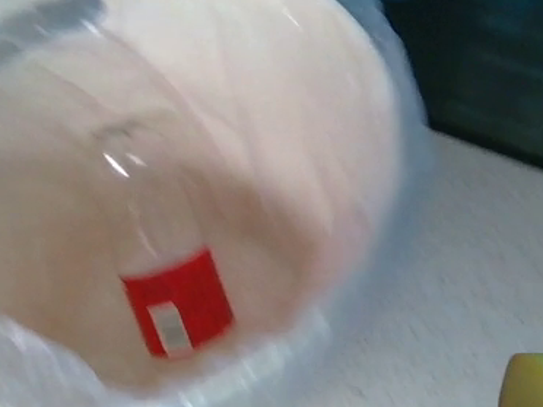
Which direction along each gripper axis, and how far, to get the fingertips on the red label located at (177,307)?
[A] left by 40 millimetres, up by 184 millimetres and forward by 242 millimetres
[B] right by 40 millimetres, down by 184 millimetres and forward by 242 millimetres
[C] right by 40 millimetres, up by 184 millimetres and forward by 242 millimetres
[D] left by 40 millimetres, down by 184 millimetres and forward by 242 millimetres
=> [D]
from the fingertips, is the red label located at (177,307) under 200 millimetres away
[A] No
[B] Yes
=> [A]
